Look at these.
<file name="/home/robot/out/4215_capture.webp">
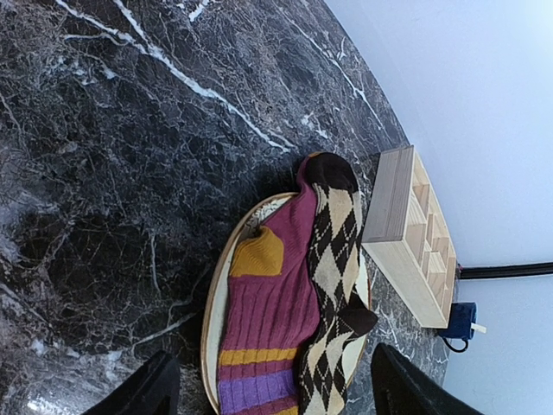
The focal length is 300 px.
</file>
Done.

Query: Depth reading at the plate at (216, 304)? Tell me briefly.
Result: The plate at (216, 304) sits about 16.7 cm away.
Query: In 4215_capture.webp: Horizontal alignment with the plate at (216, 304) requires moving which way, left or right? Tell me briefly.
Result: It's left for the plate at (216, 304).
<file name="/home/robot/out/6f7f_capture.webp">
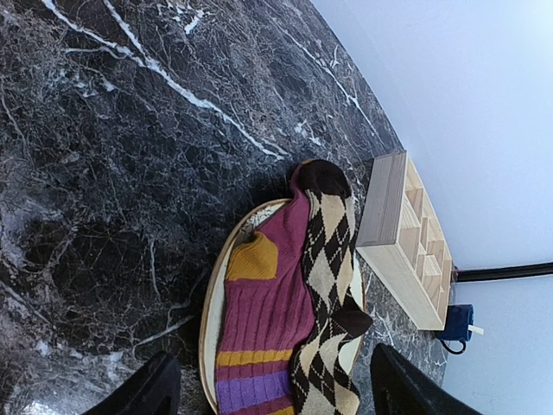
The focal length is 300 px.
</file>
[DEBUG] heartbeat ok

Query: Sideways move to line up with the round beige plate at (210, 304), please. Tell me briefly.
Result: For the round beige plate at (210, 304): 3.7 cm left.
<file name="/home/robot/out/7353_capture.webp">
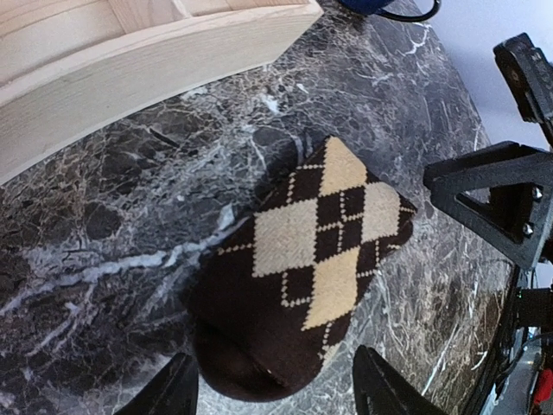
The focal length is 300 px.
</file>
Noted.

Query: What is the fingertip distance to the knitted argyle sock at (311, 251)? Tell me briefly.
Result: Roughly 6.5 cm.
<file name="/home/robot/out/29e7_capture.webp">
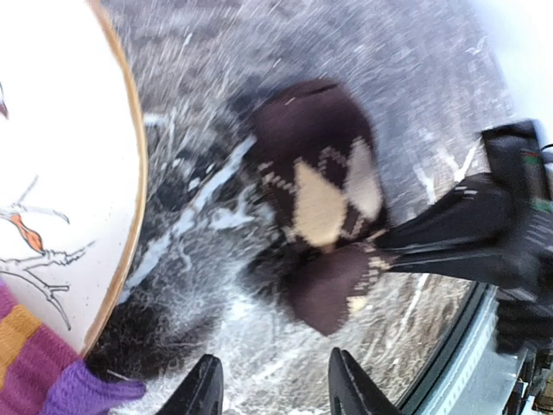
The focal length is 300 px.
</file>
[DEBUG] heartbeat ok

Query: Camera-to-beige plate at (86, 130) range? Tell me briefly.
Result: 8.4 cm or so.
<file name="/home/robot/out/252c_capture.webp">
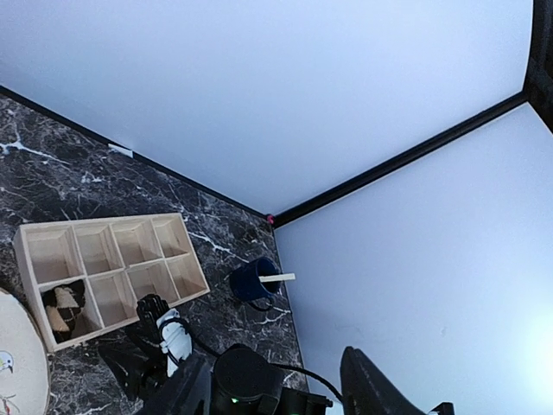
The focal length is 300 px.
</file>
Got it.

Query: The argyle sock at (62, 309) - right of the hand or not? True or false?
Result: False
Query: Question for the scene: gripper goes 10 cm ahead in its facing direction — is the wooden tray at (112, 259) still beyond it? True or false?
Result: True
